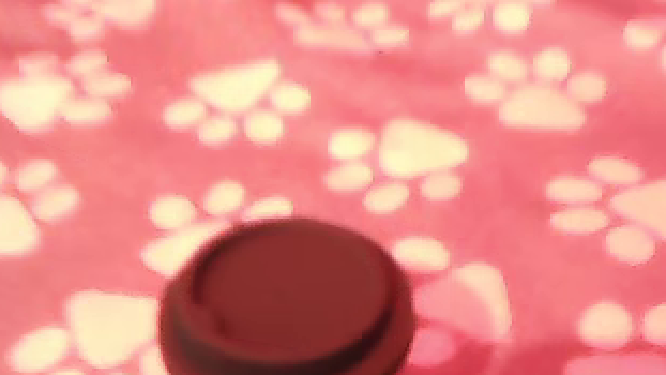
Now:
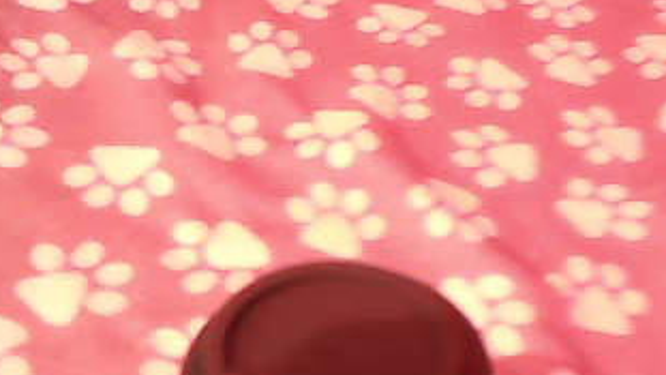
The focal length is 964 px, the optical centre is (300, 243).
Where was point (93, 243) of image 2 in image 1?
[227, 183]
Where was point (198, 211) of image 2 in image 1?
[351, 118]
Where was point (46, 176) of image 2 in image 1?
[141, 122]
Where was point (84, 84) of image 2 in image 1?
[158, 16]
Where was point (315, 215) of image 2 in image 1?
[506, 90]
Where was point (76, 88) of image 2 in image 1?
[148, 23]
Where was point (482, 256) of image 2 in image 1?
out of view
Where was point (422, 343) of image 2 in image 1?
moved
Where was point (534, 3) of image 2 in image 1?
out of view
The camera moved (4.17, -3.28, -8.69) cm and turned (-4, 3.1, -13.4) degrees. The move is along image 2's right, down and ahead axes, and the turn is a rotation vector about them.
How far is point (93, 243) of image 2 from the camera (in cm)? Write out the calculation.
Same point in image 1: (227, 183)
Lens distortion: small
Corrected for the turn = (227, 183) rotated by (4, -3.1, 13.4) degrees = (198, 93)
Parallax in y = 93 − 243 = -150 px
Pixels from centre = 93 − 243 = -150 px
Depth = (focal length × move down − pixels from centre × move ahead) ÷ parallax = (964 × (-3.28) − (-150) × (-8.69)) ÷ (-150) = (-3161.92 − 1303.5) ÷ (-150) = -4465.42 ÷ (-150) = 29.8 cm
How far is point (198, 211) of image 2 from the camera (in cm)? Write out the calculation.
Same point in image 1: (351, 118)
Lens distortion: small
Corrected for the turn = (351, 118) rotated by (4, -3.1, 13.4) degrees = (335, 59)
Parallax in y = 59 − 211 = -152 px
Pixels from centre = 59 − 243 = -184 px
Depth = (focal length × move down − pixels from centre × move ahead) ÷ parallax = (964 × (-3.28) − (-184) × (-8.69)) ÷ (-152) = (-3161.92 − 1598.96) ÷ (-152) = -4760.88 ÷ (-152) = 31.3 cm
